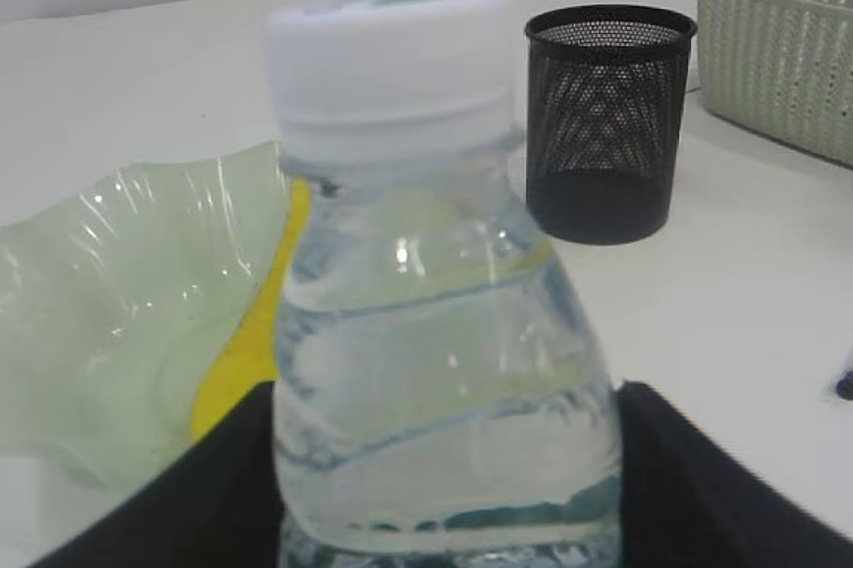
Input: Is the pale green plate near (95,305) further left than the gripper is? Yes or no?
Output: Yes.
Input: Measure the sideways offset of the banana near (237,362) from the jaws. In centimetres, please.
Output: The left/right gap between the gripper fingers and the banana near (237,362) measures 7.3 cm left.
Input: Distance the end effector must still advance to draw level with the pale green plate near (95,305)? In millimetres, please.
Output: Counting only the direction the gripper points, the pale green plate near (95,305) is ahead of the jaw tips by 181 mm.
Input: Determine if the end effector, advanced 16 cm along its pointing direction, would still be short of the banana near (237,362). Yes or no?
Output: No.
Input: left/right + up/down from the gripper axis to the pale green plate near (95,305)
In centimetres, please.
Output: The sideways and vertical offset from the gripper's axis to the pale green plate near (95,305) is 14.9 cm left and 6.1 cm down.
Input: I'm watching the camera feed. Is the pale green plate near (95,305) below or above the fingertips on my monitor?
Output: In the photo, the pale green plate near (95,305) is above the fingertips.
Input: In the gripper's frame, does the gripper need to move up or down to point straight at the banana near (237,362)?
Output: For pointing at the banana near (237,362), the required vertical shift in the gripper frame is down.
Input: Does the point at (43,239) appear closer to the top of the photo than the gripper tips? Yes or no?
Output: Yes.
